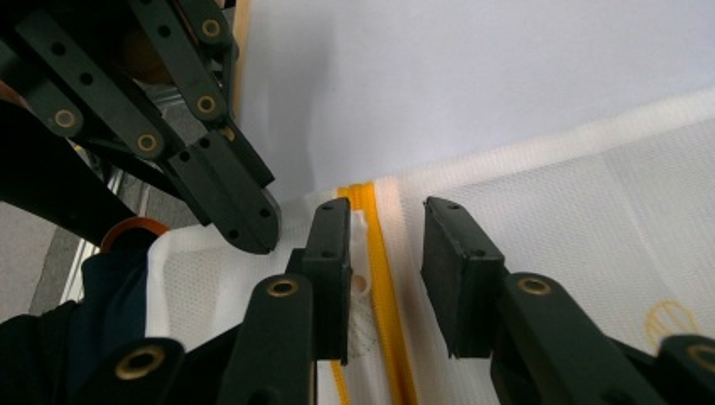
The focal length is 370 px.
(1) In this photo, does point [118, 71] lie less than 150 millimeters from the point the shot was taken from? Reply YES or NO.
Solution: YES
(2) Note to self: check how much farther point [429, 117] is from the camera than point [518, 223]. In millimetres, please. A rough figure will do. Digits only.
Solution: 35
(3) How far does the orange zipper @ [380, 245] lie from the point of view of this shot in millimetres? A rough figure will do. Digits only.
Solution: 113
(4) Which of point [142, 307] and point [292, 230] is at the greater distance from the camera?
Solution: point [142, 307]
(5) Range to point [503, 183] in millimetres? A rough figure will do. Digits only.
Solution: 112
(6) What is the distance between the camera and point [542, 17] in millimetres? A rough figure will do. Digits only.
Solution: 150
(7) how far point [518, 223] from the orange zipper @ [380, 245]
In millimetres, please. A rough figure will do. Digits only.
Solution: 41
